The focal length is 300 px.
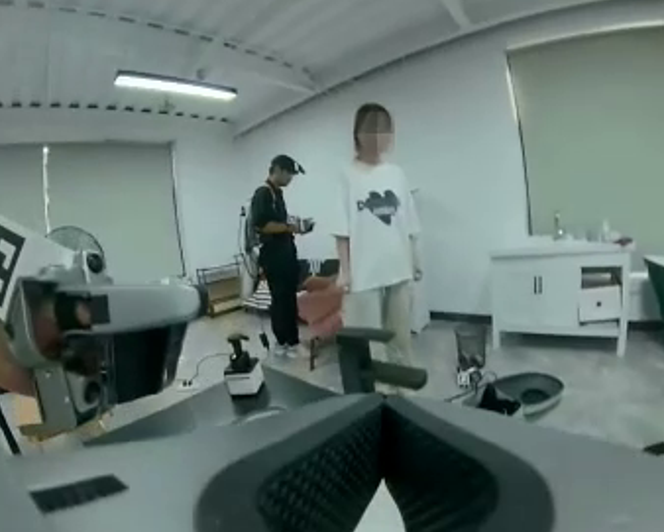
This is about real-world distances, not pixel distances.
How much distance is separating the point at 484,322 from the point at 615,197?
174.1 cm

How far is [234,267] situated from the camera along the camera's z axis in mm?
4893

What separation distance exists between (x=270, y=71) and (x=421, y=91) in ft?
5.568

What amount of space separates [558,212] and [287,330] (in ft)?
8.429

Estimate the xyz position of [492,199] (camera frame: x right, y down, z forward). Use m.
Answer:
(1.525, -0.637, 2.518)

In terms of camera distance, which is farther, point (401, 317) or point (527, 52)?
point (527, 52)

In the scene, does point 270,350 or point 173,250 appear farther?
point 173,250

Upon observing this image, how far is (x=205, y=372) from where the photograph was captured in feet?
8.830

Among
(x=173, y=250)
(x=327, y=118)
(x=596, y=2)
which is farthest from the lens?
(x=173, y=250)

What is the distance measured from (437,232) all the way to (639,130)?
2156 millimetres

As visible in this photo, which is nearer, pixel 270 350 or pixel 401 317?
pixel 401 317

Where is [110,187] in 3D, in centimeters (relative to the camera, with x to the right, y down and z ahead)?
(-327.3, -108.4, 384.4)

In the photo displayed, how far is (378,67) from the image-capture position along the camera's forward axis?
9.856 ft

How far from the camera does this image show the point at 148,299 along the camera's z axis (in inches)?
7.34

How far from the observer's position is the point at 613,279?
171.1 centimetres

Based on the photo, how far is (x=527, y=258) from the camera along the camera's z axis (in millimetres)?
1878

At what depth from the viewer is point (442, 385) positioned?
1.859 meters

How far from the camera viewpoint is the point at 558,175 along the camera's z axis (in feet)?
6.871

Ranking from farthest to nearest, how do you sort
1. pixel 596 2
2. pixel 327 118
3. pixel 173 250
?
1. pixel 173 250
2. pixel 327 118
3. pixel 596 2

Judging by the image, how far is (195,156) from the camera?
457.2 centimetres

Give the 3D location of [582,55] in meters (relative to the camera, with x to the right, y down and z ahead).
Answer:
(2.152, -1.864, 1.660)

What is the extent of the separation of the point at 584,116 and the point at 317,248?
11.393 feet

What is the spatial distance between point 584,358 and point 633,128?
198.0 centimetres
